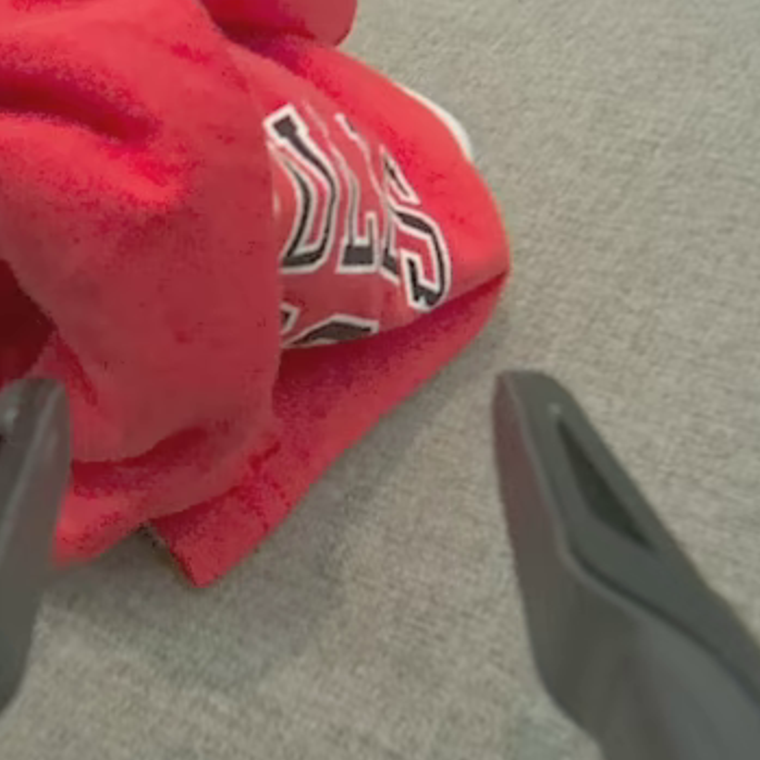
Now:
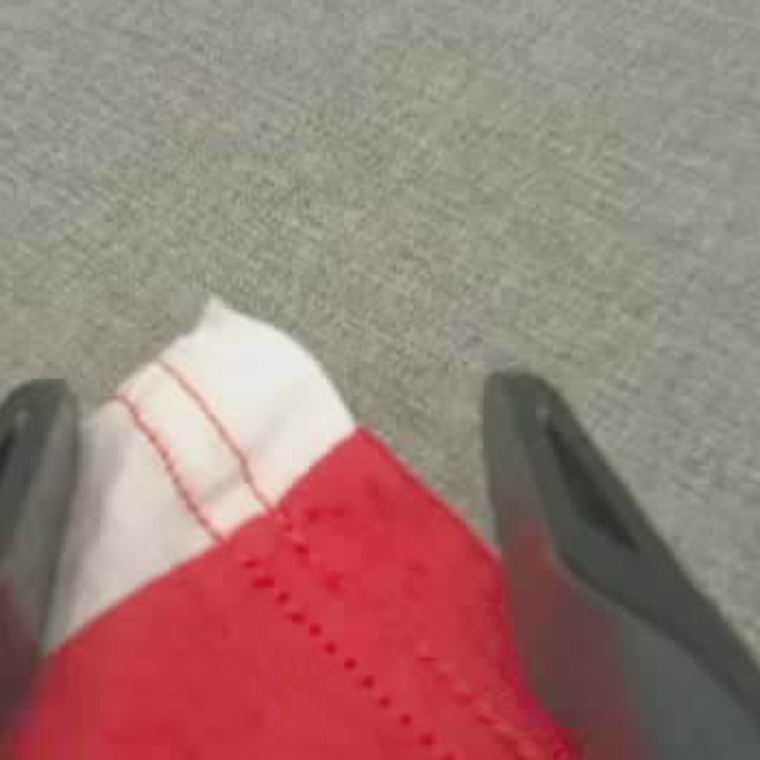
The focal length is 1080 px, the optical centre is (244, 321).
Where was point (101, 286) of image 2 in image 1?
hidden
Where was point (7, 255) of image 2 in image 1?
hidden
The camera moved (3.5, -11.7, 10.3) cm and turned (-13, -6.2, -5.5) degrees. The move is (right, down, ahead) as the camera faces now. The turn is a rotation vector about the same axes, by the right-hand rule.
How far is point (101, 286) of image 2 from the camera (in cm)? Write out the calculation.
In image 1: hidden, so can't triangulate
Depth ≈ 14.7 cm
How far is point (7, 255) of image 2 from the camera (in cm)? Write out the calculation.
In image 1: hidden, so can't triangulate
Depth ≈ 15.4 cm
